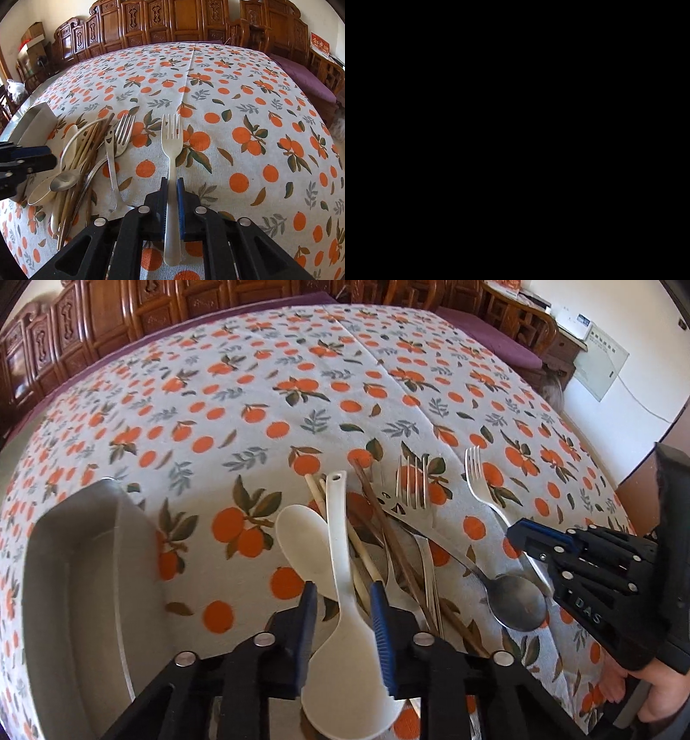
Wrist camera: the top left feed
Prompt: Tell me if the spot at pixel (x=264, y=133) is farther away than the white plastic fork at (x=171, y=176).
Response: yes

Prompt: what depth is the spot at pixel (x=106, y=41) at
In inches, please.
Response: 41.4 inches

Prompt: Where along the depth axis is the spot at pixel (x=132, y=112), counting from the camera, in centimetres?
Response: 20.9 centimetres

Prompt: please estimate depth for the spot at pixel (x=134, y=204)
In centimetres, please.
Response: 12.1 centimetres

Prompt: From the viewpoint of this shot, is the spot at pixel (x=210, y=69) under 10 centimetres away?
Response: no

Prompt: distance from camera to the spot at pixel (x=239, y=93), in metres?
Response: 0.219 metres

